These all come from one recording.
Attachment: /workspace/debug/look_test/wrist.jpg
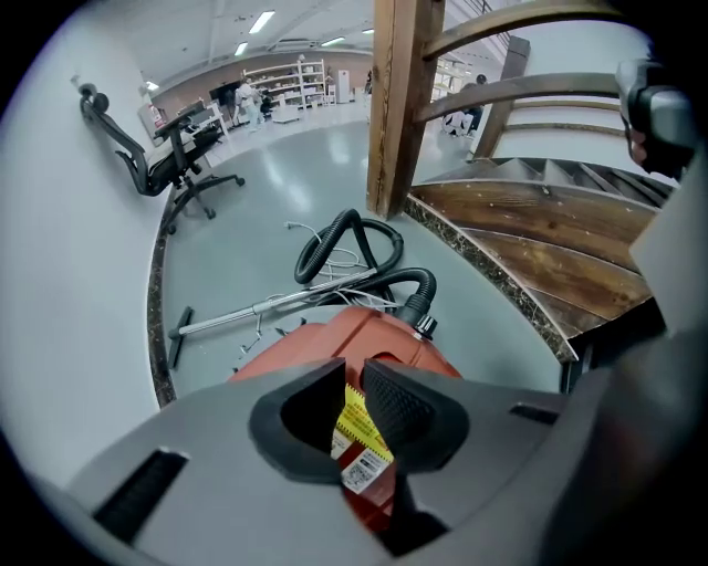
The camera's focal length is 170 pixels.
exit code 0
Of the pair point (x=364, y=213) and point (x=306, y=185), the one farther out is point (x=306, y=185).
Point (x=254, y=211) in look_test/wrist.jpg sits 86 centimeters from the camera.
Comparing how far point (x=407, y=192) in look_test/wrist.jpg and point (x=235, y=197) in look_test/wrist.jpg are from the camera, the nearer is point (x=407, y=192) in look_test/wrist.jpg.
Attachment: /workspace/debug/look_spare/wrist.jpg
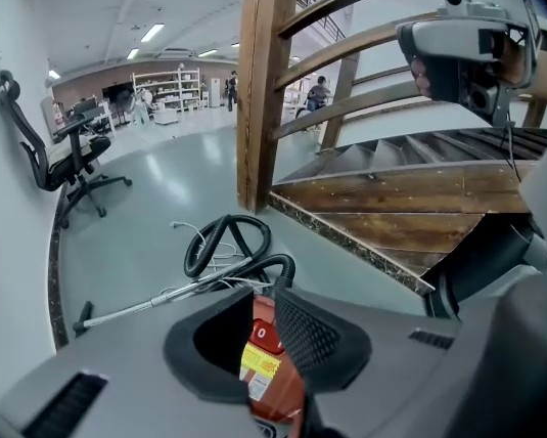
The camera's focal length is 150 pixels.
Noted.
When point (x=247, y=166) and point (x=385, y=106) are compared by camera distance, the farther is point (x=385, y=106).
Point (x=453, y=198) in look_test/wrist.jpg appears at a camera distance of 60 centimeters.
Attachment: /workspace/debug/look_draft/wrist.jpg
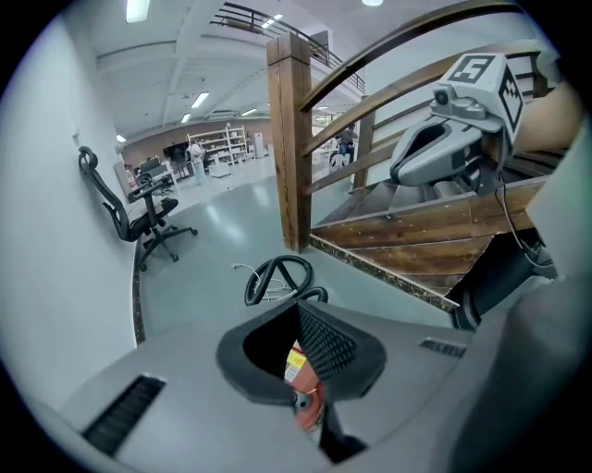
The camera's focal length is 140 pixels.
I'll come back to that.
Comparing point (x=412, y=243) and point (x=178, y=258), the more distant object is point (x=178, y=258).
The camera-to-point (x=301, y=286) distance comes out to 77 centimeters.
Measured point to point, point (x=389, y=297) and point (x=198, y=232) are 182 centimeters apart.
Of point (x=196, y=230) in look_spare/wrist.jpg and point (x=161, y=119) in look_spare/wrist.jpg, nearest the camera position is point (x=196, y=230) in look_spare/wrist.jpg.
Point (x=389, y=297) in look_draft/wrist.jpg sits 71 centimeters from the camera.
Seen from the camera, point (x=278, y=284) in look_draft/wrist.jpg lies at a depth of 85 centimeters.
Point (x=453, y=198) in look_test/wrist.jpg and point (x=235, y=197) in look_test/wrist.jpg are 133 centimeters apart.
